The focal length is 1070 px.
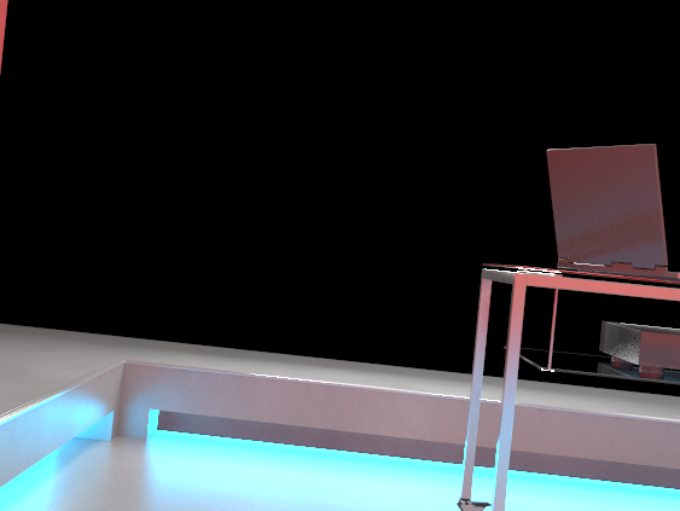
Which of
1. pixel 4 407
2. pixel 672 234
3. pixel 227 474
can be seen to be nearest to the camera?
pixel 4 407

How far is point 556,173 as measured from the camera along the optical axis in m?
2.59

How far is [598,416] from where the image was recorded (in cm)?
353

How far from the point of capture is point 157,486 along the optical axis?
290cm

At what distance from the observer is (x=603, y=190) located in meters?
2.46

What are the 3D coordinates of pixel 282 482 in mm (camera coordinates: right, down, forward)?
(-170, 659, 3122)

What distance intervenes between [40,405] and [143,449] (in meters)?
0.87

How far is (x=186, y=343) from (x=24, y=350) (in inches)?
36.5

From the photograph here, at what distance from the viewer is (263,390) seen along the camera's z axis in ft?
11.6

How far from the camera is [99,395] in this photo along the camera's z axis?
3.20m

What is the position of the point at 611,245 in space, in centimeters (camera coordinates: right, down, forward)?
(61, -2, 247)

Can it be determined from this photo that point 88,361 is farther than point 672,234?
No

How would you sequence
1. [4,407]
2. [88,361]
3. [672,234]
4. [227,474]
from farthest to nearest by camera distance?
[672,234] → [88,361] → [227,474] → [4,407]

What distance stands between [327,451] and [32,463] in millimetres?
1372

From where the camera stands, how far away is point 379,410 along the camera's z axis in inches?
139

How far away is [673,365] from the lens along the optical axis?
8.08 ft

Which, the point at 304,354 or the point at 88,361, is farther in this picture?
the point at 304,354

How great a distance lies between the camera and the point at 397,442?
3.73 meters

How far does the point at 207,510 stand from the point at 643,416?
1.57 m

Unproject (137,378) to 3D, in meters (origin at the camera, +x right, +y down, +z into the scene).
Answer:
(-0.68, 0.41, 3.54)

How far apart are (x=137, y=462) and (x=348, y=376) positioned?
3.00ft

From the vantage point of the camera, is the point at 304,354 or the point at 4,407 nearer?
the point at 4,407

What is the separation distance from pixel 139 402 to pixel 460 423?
3.47 ft
